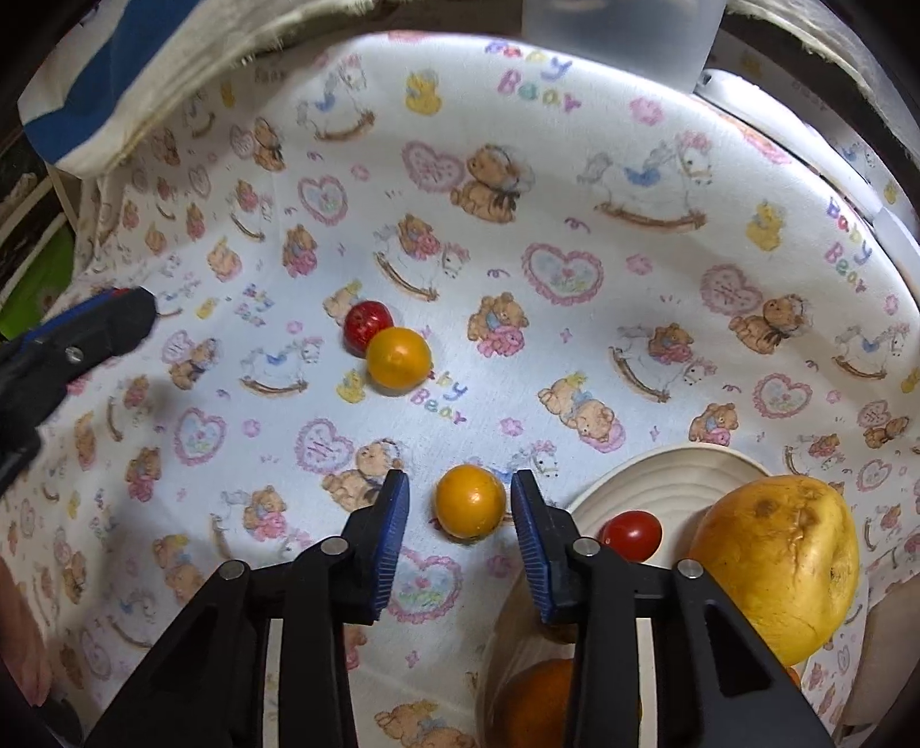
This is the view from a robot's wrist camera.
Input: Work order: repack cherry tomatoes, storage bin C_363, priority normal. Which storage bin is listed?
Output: C_363
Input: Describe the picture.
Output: A black gripper reaches toward a small orange ball-like fruit on a cloth printed with teddy bears and rocking horses, with more small round fruits and a dish of produce nearby.
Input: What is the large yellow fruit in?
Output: The large yellow fruit is in the pale dish.
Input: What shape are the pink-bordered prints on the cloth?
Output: Hearts
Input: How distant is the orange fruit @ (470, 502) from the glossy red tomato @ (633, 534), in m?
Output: 0.066 meters
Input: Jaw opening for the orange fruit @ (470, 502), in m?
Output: 0.029 meters
